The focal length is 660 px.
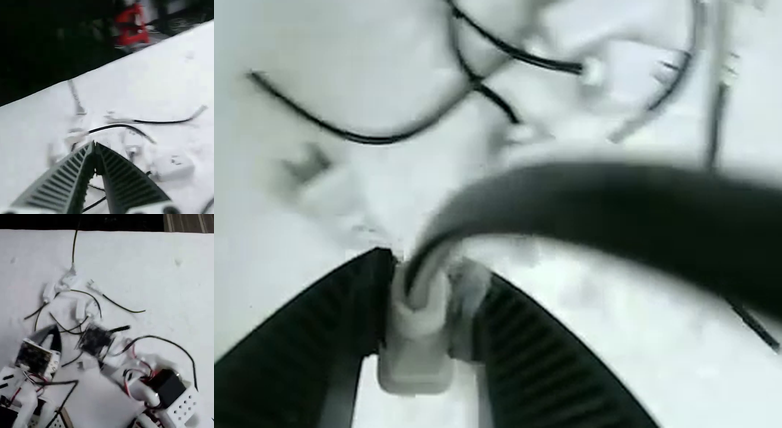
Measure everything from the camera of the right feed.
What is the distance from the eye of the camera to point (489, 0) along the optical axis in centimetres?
28.1

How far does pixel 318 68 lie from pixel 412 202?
2.55 inches

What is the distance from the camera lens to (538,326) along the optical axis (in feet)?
0.382

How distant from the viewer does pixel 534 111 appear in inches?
11.07

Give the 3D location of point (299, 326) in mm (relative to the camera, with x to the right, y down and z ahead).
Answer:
(-33, 19, 110)

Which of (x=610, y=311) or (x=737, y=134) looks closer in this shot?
(x=610, y=311)

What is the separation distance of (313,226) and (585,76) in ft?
0.407

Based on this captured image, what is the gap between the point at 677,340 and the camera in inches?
11.39

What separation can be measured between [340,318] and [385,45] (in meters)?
0.175

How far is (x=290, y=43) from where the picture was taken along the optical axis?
25.1 centimetres

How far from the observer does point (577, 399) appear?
3.83 inches

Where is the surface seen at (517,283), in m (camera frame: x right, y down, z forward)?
(0.008, 0.028, 0.271)

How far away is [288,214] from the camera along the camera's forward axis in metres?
0.243

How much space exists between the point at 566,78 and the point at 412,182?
83 millimetres

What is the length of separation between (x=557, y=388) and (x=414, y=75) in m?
0.190

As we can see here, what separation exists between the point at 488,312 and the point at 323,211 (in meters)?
0.130

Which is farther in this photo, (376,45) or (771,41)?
(771,41)

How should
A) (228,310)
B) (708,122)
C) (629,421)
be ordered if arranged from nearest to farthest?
(629,421) < (228,310) < (708,122)

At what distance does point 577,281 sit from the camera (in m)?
0.278

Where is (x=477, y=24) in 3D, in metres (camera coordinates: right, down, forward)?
(-0.008, -0.079, 0.271)

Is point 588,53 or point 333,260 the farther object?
point 588,53

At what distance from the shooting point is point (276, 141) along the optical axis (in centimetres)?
24.5

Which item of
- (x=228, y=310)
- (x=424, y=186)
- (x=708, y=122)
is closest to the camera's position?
(x=228, y=310)
